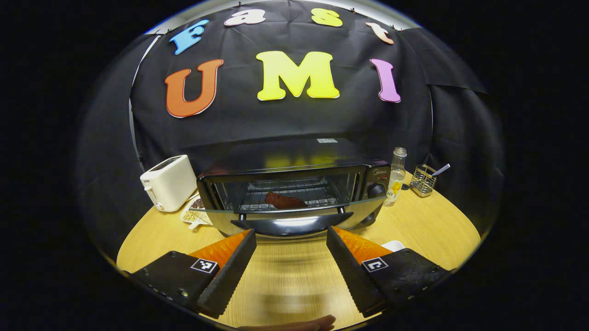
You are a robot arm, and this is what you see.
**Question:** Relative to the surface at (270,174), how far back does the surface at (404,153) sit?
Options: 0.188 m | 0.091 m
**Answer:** 0.091 m

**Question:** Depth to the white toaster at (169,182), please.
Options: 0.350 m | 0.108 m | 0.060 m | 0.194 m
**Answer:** 0.350 m

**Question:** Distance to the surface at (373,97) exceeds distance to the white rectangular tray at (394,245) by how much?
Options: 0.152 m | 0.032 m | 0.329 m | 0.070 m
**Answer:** 0.329 m

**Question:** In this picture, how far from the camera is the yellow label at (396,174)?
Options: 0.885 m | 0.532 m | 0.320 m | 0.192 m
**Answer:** 0.320 m

